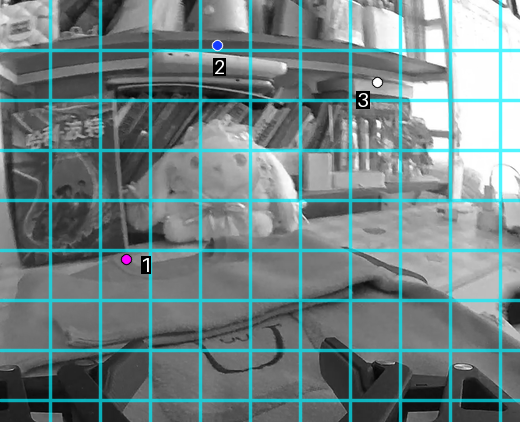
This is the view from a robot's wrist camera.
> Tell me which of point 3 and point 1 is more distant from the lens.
point 3
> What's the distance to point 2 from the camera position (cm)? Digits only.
56.8
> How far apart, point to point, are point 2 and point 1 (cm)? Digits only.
38.8
